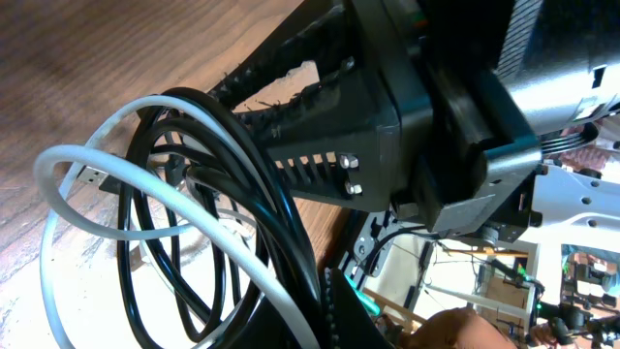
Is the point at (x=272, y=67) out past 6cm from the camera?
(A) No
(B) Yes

(B)

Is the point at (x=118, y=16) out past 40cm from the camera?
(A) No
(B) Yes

(A)

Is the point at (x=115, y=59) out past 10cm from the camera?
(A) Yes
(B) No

(A)

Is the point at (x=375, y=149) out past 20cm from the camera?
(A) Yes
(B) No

(B)

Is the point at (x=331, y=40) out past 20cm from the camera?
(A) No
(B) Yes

(A)

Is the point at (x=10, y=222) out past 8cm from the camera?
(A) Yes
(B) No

(A)

